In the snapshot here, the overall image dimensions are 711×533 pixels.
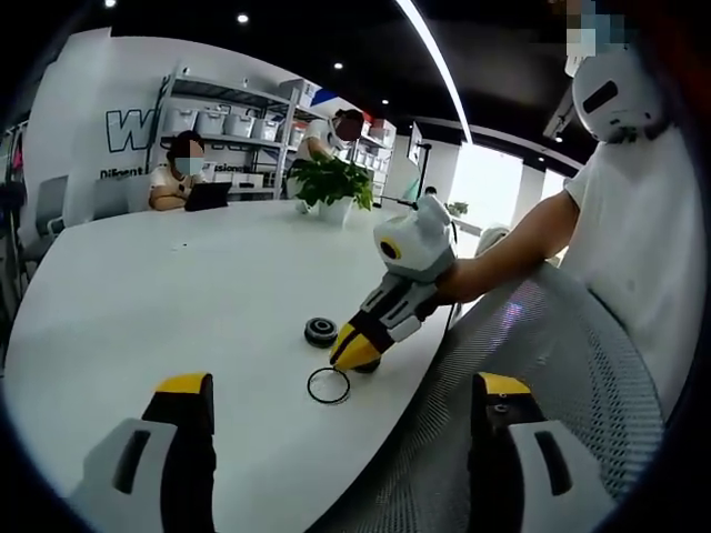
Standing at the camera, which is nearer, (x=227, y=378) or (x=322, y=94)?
(x=227, y=378)

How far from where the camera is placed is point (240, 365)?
0.23 m

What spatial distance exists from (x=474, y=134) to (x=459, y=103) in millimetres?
2176

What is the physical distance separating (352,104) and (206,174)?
10.884 ft

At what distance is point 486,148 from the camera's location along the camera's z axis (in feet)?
15.09

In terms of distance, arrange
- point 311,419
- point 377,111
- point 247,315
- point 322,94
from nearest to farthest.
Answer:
1. point 311,419
2. point 247,315
3. point 322,94
4. point 377,111

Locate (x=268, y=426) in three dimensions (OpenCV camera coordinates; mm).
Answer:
(-75, 143, 169)

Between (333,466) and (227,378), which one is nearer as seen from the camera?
(333,466)

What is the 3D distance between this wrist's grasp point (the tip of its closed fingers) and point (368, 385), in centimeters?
14.7

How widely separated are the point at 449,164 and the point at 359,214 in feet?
16.78

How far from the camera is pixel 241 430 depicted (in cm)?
15.7

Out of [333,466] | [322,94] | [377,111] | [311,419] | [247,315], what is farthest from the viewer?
[377,111]

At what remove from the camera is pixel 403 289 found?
0.884ft

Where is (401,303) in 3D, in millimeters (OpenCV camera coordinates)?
(52, 35, 238)

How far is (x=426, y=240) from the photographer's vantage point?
0.722ft

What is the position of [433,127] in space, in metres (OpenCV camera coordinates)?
(2.160, -3.752, 5.070)

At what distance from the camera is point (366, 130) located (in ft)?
12.39

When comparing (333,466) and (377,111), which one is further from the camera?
(377,111)

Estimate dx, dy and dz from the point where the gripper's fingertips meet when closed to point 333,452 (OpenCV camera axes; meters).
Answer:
(-0.019, 0.100, 0.044)

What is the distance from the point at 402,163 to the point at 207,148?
4.75m

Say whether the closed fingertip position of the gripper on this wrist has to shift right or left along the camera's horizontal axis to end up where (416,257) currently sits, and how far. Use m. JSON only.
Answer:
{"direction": "right", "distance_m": 0.060}

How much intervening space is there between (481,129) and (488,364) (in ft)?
18.04

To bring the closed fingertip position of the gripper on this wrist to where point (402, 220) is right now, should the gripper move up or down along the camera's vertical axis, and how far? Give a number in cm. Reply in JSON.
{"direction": "up", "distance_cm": 10.9}

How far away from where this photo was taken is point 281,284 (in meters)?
0.42

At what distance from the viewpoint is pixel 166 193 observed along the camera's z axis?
793mm

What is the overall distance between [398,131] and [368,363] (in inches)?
261.21

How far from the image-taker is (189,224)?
0.65 m
